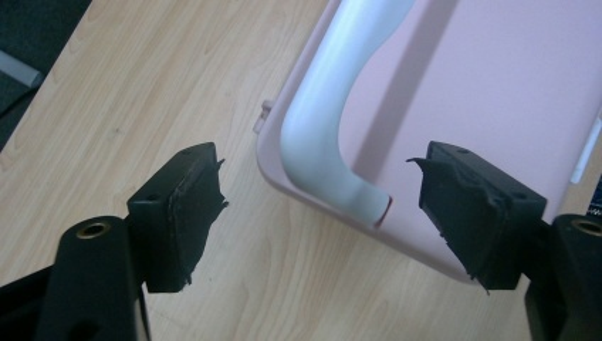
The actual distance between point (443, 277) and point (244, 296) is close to 19.0 cm.
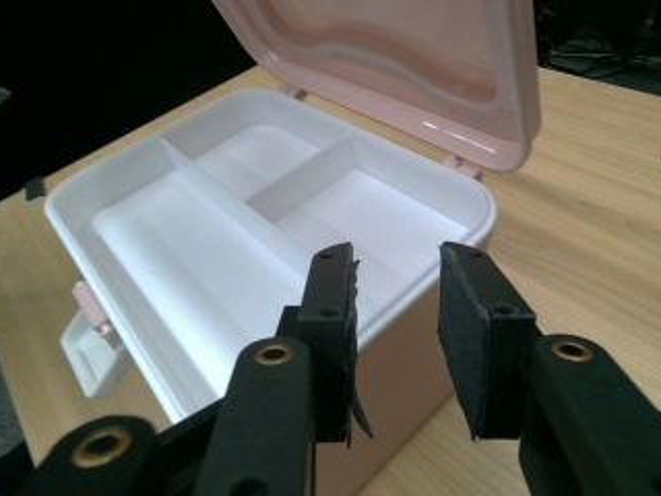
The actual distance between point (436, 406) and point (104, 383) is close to 17.5 cm.
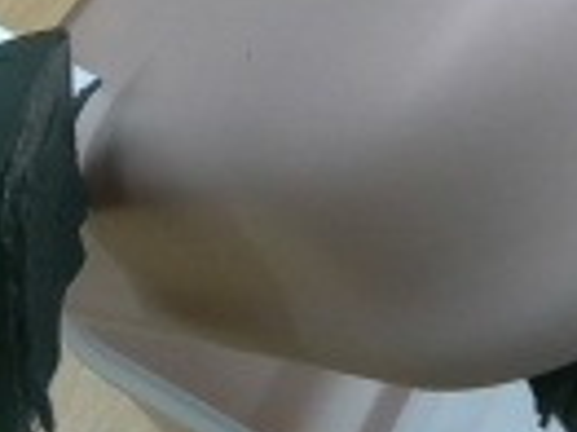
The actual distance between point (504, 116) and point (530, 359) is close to 2.3 cm.
